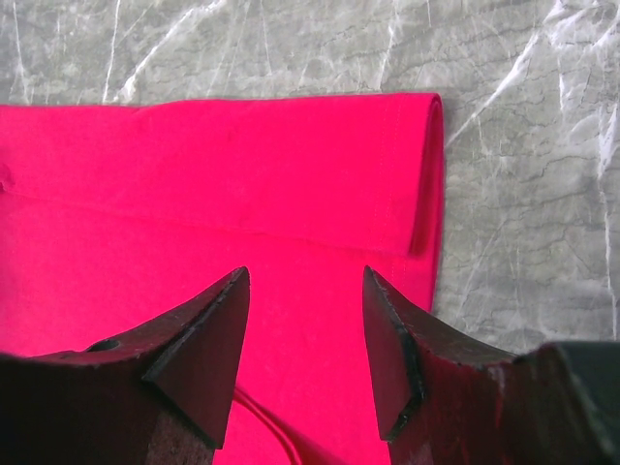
- tool tip to the red fabric @ [132, 207] (cm): 20
